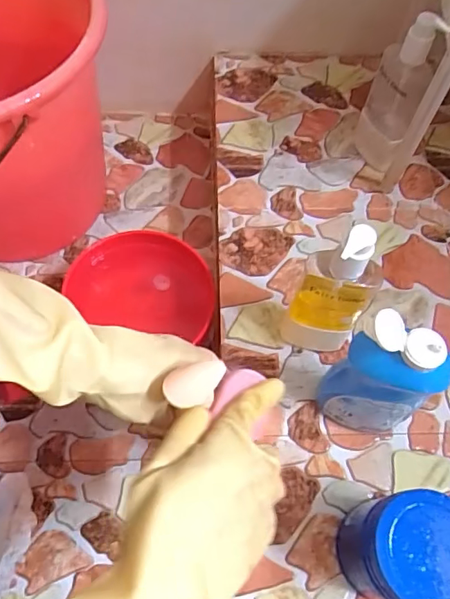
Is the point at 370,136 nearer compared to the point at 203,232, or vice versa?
the point at 370,136

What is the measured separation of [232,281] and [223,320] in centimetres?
5.3

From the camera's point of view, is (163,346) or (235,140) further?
(235,140)

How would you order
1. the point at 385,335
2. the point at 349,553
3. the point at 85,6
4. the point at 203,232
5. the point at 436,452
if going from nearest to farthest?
the point at 385,335, the point at 349,553, the point at 436,452, the point at 85,6, the point at 203,232

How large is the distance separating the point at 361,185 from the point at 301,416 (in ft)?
1.132

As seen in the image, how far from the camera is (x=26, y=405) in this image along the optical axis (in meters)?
0.660

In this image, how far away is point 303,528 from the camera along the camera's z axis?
0.497 metres

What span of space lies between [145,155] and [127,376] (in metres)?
0.580

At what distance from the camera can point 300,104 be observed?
77.5 centimetres

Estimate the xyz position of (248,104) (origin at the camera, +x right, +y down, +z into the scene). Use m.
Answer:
(0.035, -0.296, 0.764)

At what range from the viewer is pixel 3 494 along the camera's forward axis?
0.597m

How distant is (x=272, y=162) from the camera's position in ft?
2.341

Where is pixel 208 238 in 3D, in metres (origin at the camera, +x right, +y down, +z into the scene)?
(-0.026, -0.097, 0.810)

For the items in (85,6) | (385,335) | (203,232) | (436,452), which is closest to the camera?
(385,335)

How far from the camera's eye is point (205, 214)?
0.821m

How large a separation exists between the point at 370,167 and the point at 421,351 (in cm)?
40.2

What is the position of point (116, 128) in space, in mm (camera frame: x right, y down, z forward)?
(-191, -301, 888)

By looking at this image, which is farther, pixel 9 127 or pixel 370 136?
pixel 370 136

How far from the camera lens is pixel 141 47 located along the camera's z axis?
2.753ft

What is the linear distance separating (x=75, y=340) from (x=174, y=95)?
686 millimetres

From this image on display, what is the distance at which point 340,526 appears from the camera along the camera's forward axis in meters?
0.496

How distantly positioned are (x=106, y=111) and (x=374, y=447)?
0.709 m

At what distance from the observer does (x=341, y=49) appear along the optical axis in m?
0.819
